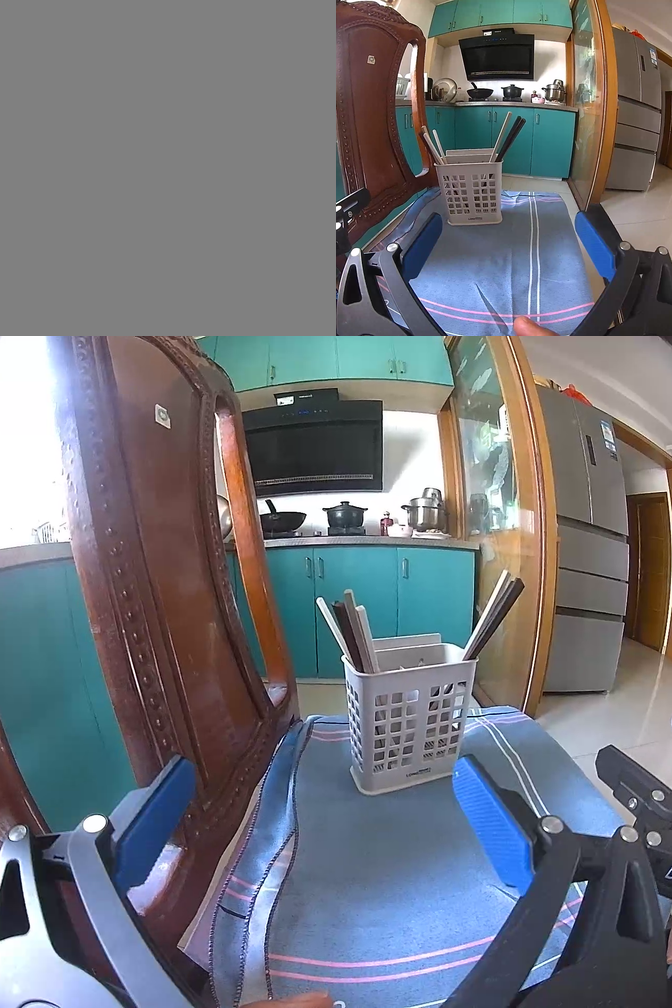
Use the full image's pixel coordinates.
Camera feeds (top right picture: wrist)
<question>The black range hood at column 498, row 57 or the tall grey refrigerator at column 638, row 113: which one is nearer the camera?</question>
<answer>tall grey refrigerator</answer>
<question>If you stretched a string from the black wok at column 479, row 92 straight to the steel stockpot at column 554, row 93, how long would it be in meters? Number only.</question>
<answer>0.87</answer>
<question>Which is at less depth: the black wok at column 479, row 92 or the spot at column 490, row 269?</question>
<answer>spot at column 490, row 269</answer>
